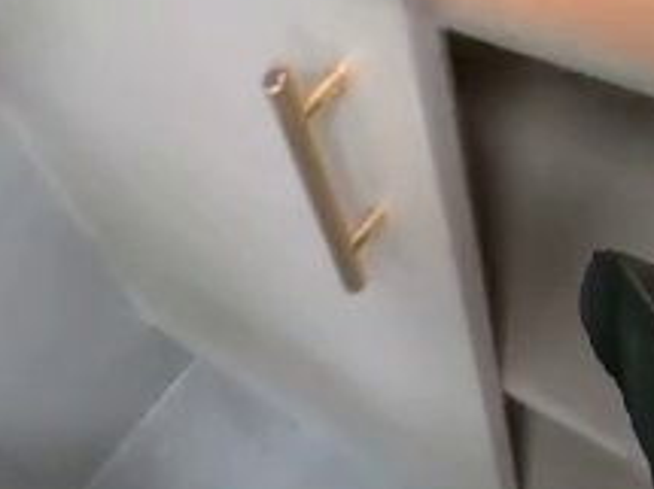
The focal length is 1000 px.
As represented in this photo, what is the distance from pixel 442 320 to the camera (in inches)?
21.79

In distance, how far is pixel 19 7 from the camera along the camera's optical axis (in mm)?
564

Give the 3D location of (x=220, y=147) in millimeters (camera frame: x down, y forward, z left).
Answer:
(-53, 553, 60)

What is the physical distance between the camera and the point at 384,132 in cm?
43.1

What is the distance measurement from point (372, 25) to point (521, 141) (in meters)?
0.365

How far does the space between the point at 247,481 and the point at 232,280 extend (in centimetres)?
40.9

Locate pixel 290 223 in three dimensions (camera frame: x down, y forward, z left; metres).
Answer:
(-0.012, 0.577, 0.023)

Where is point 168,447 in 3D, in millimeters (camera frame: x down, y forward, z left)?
(229, 1108, 178)

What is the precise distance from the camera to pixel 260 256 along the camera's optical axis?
0.655m

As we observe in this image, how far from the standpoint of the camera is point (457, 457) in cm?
73.7

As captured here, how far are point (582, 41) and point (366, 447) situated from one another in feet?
2.158

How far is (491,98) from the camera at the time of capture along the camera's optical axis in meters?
0.741

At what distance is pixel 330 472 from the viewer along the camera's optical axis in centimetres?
106.1

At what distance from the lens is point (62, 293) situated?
937mm

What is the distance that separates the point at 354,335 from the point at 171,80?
228 mm

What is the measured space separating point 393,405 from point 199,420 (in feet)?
1.425

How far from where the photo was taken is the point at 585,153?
2.311ft
